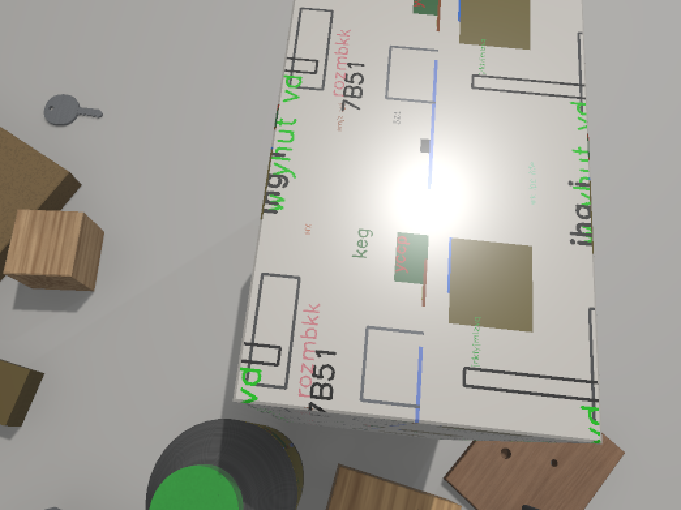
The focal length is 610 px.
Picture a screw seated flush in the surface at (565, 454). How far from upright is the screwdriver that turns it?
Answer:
0°
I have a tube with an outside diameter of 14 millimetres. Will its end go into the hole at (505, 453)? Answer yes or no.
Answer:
no
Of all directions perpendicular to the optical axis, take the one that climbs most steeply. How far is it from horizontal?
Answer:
16°
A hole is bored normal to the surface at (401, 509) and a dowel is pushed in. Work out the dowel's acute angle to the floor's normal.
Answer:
0°
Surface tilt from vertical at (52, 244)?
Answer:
90°
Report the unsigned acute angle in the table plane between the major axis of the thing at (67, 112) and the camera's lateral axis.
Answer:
7°
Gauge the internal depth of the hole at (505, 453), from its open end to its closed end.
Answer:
8 millimetres
